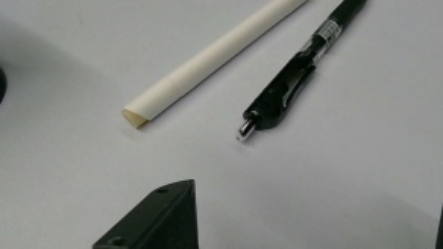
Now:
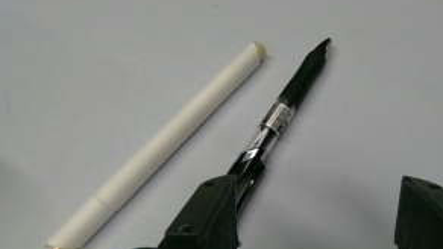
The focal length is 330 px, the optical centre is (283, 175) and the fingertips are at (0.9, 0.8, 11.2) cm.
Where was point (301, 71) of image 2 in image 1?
out of view
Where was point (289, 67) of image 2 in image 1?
[335, 0]
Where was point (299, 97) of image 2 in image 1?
[345, 21]
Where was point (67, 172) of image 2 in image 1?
[136, 69]
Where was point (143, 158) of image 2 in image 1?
[208, 55]
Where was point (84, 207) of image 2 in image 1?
[157, 84]
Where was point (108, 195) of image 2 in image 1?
[178, 78]
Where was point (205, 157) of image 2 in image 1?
[260, 63]
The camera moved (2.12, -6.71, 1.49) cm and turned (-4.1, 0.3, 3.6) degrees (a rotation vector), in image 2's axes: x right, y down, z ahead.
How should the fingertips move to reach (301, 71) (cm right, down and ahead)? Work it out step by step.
Same point in image 1: out of view, so can't triangulate
Depth ~ 17.9 cm
Right of the camera = (x - centre x) * depth / focal length = (301 - 283) * 17.9 / 330 = 1.0 cm
Down from the camera = (y - centre y) * depth / focal length = (71 - 175) * 17.9 / 330 = -5.6 cm
From the fingertips = (right, down, depth) - fingertips = (1.0, -5.6, 17.9) - (0.9, 0.8, 11.2) = (0.1, -6.4, 6.7) cm
Between the fingers? no
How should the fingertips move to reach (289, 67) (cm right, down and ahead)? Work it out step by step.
Same point in image 1: (335, 0)
Lens distortion: small
Without the rotation = (335, 0) rotated by (4.1, -0.3, -3.6) degrees = (323, -34)
Disparity in y = -34 - 67 = -101 px
Pixels from centre = -34 - 175 = -209 px
Depth = (focal length * move down - pixels from centre * move ahead) / disparity = (330 * (-6.71) - (-209) * 1.49) / (-101) = (-2214.3 - (-311.41)) / (-101) = -1902.89 / (-101) = 18.8 cm
Right of the camera = (x - centre x) * depth / focal length = (289 - 283) * 18.8 / 330 = 0.3 cm
Down from the camera = (y - centre y) * depth / focal length = (67 - 175) * 18.8 / 330 = -6.2 cm
From the fingertips = (right, down, depth) - fingertips = (0.3, -6.2, 18.8) - (0.9, 0.8, 11.2) = (-0.6, -7.0, 7.6) cm
Between the fingers? no
